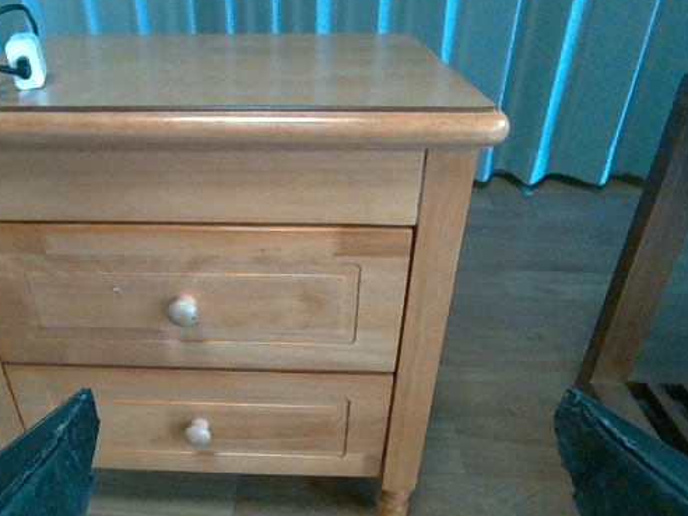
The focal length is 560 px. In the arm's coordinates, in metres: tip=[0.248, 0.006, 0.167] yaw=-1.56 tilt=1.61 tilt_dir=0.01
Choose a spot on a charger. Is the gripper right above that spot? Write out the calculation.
Charger: at (20, 60)
Going straight down, the gripper lands: below the image
Gap right in the image ≈ -0.202 m
Gap up in the image ≈ 0.377 m
Image right, in the arm's axes = (cos(yaw), sin(yaw)) = (cos(-1.56), sin(-1.56)) = (0.011, -1.000)
Image up, in the arm's axes = (-sin(yaw), cos(yaw)) = (1.000, 0.011)
Move = gap right × image right + gap up × image up = -0.202 × (0.011, -1.000) + 0.377 × (1.000, 0.011) = (0.375, 0.206) m
New position = tip + move = (0.248, 0.006) + (0.375, 0.206) = (0.623, 0.212) m
Length of the move = √(0.375² + 0.206²) = 0.428 m
Lined up (within 0.02 m)? 0.428 ≥ 0.02, so no
